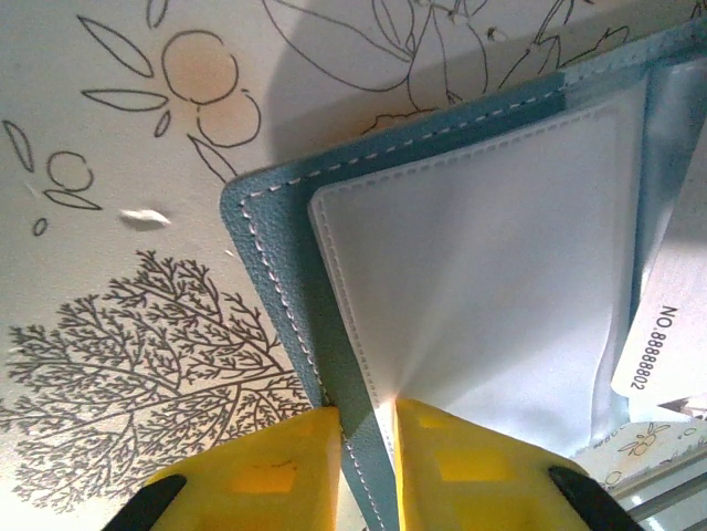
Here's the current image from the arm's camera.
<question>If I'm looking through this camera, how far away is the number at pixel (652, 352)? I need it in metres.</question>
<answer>The depth is 0.100 m.</answer>
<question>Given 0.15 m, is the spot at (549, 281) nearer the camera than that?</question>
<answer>Yes.</answer>
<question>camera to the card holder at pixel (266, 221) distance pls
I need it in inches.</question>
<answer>2.8 in or so.</answer>
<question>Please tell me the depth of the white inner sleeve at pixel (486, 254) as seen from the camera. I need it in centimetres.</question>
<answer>The camera is 8.4 cm from the white inner sleeve at pixel (486, 254).</answer>
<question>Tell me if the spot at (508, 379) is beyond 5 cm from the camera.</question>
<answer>Yes.</answer>
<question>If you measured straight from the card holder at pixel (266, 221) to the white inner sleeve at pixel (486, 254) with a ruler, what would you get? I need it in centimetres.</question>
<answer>I'd say 4.3 cm.</answer>
